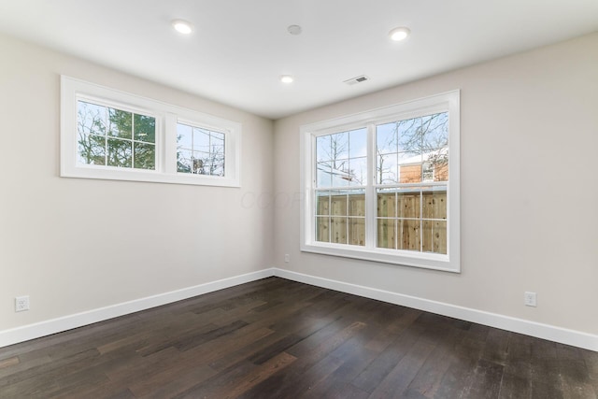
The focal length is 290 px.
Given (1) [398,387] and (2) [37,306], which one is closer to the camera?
(1) [398,387]

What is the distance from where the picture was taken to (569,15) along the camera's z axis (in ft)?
7.10

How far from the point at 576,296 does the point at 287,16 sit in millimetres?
3344

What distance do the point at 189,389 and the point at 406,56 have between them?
10.8 feet

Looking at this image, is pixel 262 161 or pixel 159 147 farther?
pixel 262 161

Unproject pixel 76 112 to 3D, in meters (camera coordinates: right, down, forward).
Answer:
(-2.22, -0.87, 2.84)

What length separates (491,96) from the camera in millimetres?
2857

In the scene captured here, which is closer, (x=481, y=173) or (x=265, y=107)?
(x=481, y=173)

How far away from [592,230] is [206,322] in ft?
11.8

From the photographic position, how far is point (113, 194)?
3.07 m

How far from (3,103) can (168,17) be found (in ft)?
5.36

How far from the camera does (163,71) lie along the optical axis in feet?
10.2

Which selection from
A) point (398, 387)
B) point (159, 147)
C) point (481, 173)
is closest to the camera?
point (398, 387)

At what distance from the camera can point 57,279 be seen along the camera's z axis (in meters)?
2.71

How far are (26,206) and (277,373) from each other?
2.61m

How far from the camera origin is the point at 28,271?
2.55 metres

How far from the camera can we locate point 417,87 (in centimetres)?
334

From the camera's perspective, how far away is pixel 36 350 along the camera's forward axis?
7.72 ft

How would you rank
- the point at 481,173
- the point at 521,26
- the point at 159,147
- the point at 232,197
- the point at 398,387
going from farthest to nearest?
the point at 232,197
the point at 159,147
the point at 481,173
the point at 521,26
the point at 398,387

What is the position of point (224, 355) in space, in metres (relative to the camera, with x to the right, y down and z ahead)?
(-0.60, 1.26, 2.30)

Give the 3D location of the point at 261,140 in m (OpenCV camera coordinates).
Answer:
(-0.62, -0.97, 4.71)

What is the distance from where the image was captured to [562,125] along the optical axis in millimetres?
2500

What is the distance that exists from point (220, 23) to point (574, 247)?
3.50 meters
